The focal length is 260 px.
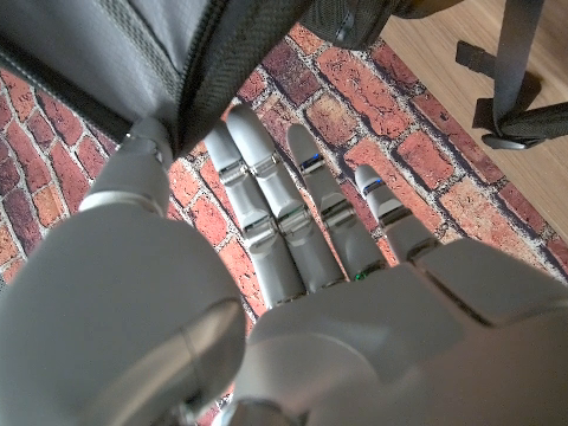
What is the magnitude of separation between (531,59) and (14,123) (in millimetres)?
970

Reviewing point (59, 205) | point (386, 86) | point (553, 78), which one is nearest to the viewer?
point (553, 78)

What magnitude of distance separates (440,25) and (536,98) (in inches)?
5.34

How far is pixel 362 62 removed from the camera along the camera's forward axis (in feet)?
1.461

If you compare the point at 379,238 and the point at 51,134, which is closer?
the point at 379,238

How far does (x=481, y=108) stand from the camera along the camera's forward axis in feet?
0.761

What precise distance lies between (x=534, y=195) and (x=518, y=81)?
0.262 m

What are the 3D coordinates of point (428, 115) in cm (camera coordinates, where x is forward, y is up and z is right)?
(41.8, 14.5, 23.5)

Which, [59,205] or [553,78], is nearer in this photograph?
[553,78]

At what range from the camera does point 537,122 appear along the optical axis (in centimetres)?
17.5

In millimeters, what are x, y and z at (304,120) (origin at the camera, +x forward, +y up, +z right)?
(455, 147, 37)

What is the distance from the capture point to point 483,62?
294mm

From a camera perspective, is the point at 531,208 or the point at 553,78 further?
the point at 531,208

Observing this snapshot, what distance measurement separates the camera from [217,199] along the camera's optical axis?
485 millimetres

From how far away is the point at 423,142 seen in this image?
0.415 meters

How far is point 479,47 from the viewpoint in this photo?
29.1 centimetres

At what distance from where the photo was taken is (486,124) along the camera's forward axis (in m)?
0.212

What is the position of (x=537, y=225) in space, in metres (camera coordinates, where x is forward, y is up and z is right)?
(0.385, -0.018, 0.390)

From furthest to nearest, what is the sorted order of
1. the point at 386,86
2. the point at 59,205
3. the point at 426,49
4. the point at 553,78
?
the point at 59,205, the point at 386,86, the point at 426,49, the point at 553,78

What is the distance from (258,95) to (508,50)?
1.208 feet

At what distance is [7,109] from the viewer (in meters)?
0.671

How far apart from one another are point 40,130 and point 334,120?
664mm

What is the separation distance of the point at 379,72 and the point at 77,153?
633mm
